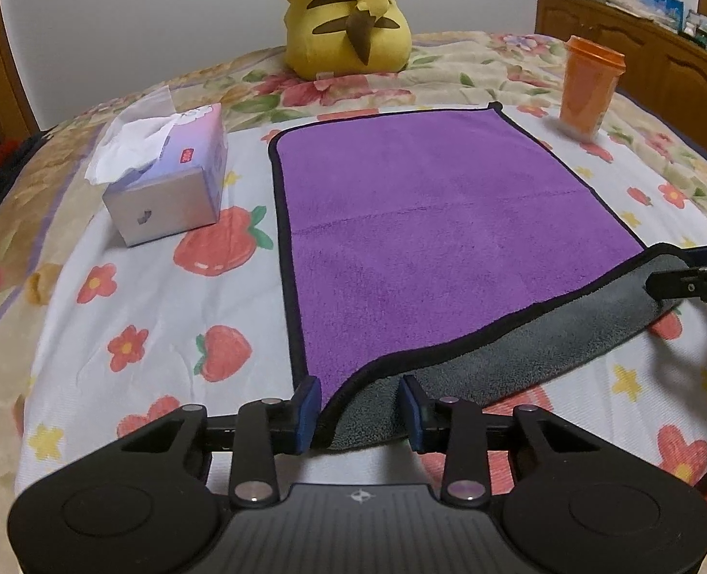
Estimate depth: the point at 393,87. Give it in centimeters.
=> Depth: 52.8cm.
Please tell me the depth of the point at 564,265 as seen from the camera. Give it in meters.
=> Roughly 0.228m from the viewpoint.
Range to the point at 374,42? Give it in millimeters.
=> It's roughly 513mm from the lens.
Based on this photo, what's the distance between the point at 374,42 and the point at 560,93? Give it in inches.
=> I'd say 14.8in.
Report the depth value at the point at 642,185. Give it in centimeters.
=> I'd say 31.4cm.
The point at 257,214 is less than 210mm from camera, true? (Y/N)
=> N
